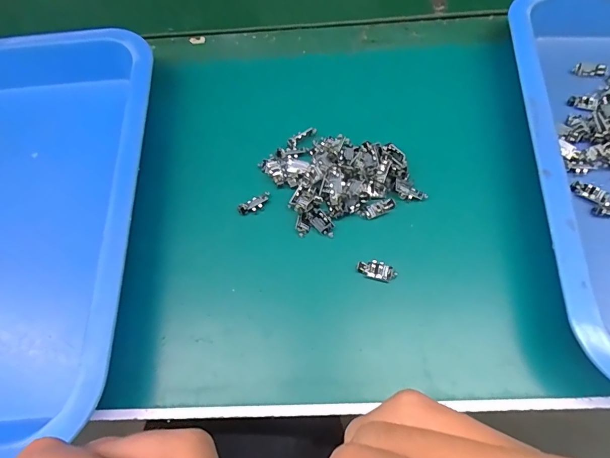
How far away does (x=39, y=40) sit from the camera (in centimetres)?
37.9

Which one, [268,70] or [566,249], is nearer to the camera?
[566,249]

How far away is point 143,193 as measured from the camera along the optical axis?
0.937ft

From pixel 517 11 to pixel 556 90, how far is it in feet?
0.240

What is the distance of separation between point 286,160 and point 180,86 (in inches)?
4.85

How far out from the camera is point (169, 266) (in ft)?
0.978

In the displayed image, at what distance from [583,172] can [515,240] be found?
0.071m

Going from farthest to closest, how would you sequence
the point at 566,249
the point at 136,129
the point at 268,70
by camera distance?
the point at 268,70 → the point at 136,129 → the point at 566,249

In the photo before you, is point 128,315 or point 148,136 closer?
point 128,315

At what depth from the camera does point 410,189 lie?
30.2 centimetres

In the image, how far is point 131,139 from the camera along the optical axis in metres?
0.296

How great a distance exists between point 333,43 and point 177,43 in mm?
157

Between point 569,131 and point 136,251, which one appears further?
point 569,131

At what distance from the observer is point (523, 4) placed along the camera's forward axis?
335mm

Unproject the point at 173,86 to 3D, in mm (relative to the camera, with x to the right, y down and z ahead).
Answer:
(-114, -124, 345)

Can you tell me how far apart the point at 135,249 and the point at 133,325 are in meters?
0.051

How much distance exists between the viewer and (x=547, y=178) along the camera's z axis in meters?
0.261

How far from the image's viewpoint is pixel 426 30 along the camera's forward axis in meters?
0.389

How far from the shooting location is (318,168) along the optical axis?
0.309 m

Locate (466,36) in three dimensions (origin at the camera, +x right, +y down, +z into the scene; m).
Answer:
(0.155, -0.186, 0.383)

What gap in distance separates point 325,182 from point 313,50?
0.531 feet

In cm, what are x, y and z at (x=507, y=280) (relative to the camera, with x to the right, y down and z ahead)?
(15.1, 3.8, 29.5)

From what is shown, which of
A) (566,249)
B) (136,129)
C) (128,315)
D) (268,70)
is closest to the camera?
(566,249)
